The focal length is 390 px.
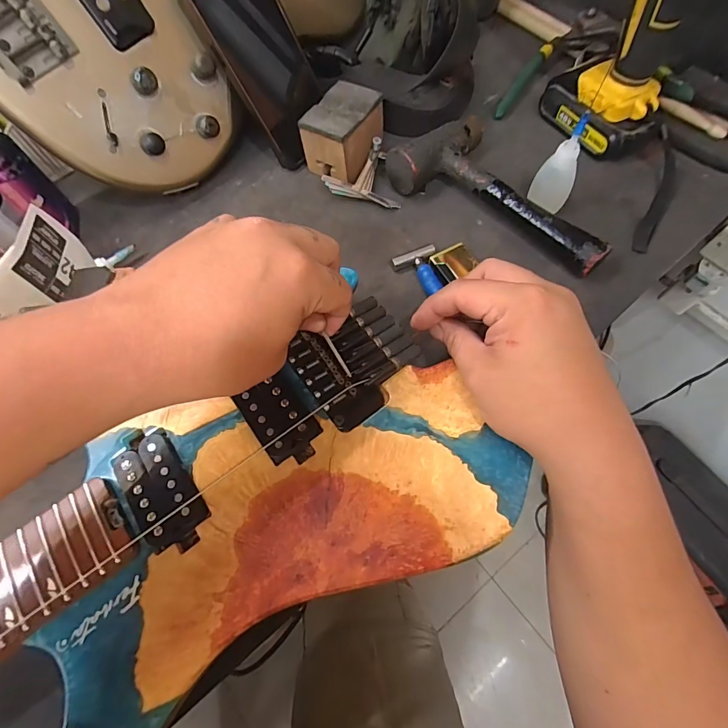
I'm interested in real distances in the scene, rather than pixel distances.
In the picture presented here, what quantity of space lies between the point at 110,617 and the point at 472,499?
21.7 centimetres

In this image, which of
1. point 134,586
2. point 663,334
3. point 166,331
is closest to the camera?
point 166,331

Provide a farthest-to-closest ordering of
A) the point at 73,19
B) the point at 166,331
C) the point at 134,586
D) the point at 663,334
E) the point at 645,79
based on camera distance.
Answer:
the point at 663,334, the point at 645,79, the point at 73,19, the point at 134,586, the point at 166,331

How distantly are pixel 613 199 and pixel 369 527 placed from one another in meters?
0.38

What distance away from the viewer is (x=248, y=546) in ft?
0.76

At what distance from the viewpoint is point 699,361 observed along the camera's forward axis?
24.12 inches

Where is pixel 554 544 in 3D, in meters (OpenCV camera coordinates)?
(0.127, 0.120, 0.261)

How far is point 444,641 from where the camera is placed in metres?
0.87

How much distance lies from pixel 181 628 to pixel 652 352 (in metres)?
0.80

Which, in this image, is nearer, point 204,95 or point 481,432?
point 481,432

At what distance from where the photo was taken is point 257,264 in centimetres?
18.4

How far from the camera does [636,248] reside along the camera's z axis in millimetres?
351

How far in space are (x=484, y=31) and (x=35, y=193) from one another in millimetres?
540

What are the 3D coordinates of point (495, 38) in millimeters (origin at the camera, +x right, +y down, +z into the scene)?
(166, -411, 496)

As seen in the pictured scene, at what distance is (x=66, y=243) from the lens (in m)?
0.30

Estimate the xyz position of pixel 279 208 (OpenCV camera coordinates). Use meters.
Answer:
(-0.084, -0.155, 0.391)

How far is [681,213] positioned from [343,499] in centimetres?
40.3

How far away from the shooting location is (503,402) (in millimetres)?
223

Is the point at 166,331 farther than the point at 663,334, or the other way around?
the point at 663,334

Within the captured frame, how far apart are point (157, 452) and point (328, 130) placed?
0.30 metres

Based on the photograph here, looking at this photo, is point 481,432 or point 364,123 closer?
point 481,432

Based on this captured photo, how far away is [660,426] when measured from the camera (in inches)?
30.78

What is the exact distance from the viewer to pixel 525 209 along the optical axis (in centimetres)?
34.8
